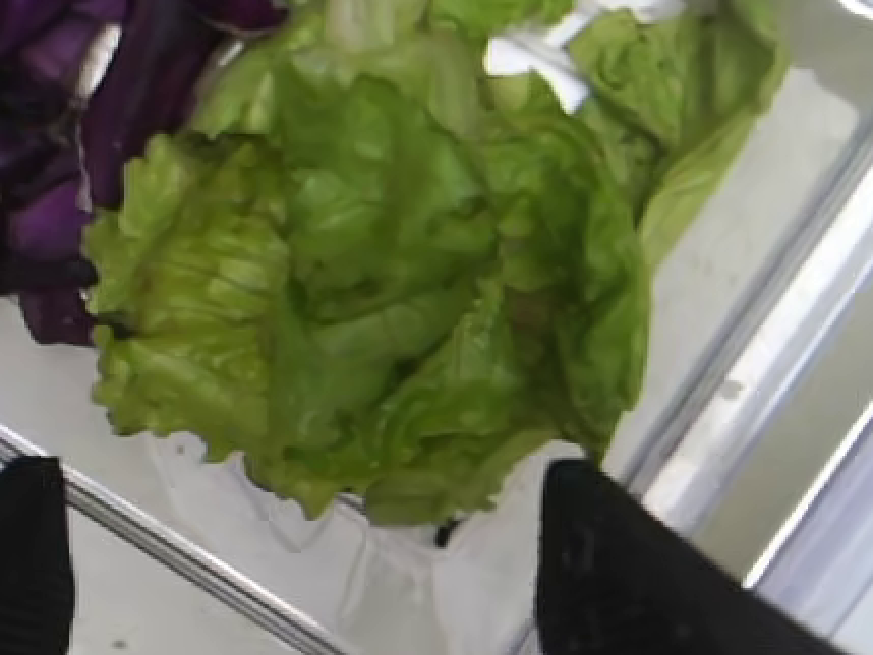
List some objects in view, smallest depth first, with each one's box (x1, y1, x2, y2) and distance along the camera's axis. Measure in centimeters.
- green lettuce: [279, 75, 494, 319]; 16.2 cm
- green lettuce: [326, 31, 482, 138]; 16.5 cm
- green lettuce: [267, 281, 472, 464]; 17.2 cm
- green lettuce: [478, 108, 651, 454]; 17.2 cm
- green lettuce: [364, 427, 558, 527]; 17.5 cm
- green lettuce: [364, 277, 543, 525]; 17.6 cm
- green lettuce: [189, 10, 324, 138]; 18.1 cm
- green lettuce: [486, 71, 566, 126]; 18.6 cm
- green lettuce: [576, 96, 665, 222]; 18.8 cm
- green lettuce: [83, 136, 289, 458]; 18.9 cm

